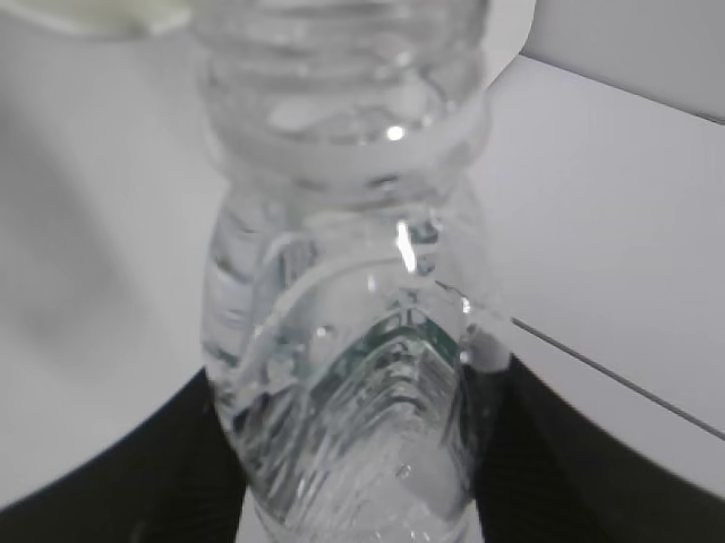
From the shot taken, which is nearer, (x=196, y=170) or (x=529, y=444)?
(x=529, y=444)

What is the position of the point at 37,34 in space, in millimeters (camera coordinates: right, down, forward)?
(-142, -94, 244)

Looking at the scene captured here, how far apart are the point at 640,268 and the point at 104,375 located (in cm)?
47.1

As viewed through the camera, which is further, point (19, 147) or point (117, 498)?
point (19, 147)

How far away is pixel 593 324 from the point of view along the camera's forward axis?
0.504 m

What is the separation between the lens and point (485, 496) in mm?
102

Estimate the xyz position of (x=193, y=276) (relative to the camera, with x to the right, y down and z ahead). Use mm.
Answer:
(-125, 18, 405)

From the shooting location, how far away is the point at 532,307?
521 millimetres

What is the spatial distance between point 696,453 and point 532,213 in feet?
0.885

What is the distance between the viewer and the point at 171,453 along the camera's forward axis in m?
0.075

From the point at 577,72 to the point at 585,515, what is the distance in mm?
792

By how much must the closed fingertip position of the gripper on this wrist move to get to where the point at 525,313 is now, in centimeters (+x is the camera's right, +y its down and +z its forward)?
(15.0, 3.3, 39.7)

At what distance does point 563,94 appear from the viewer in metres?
0.730

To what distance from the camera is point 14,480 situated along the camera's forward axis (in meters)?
0.338

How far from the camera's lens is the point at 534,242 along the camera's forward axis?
57.2 cm

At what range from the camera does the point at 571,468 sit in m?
0.071

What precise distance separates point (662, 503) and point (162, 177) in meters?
0.327

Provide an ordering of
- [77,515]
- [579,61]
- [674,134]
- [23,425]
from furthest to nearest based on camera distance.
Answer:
[579,61]
[674,134]
[23,425]
[77,515]

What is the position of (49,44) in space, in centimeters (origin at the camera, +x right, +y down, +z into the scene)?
(-14.1, -9.2, 25.0)

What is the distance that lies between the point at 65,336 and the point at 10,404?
0.045m

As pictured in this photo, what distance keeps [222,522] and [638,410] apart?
1.457 feet

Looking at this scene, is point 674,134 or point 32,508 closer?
point 32,508

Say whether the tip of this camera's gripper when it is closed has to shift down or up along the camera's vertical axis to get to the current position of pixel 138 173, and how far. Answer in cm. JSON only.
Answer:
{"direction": "up", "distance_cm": 7.1}

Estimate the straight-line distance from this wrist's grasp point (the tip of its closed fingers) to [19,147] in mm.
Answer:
222

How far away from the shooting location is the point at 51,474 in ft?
1.195

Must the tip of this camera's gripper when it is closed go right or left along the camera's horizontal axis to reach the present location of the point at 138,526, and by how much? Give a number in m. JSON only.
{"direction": "left", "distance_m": 0.023}

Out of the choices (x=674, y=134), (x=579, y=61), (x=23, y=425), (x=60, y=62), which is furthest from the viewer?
(x=579, y=61)
